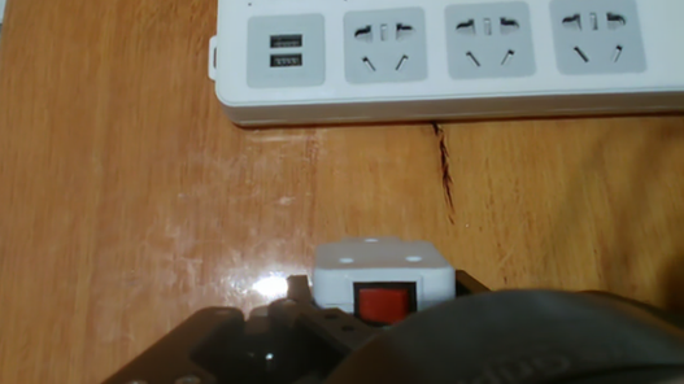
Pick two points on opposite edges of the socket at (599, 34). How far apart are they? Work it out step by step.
Actual span ≈ 3.3 cm
Opposite edges: (554, 37), (640, 33)
Apparent span = √((640 − 554)² + (37 − 33)²) = 86 px
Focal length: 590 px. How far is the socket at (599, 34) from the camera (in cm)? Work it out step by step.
Depth = focal length × actual span ÷ apparent span = 590 × 3.3 ÷ 86 = 22.6 cm
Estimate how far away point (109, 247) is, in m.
0.268
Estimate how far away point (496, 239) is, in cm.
25.0
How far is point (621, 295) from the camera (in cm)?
23.9
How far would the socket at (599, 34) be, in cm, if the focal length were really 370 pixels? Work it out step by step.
Depth = focal length × actual span ÷ apparent span = 370 × 3.3 ÷ 86 = 14.2 cm
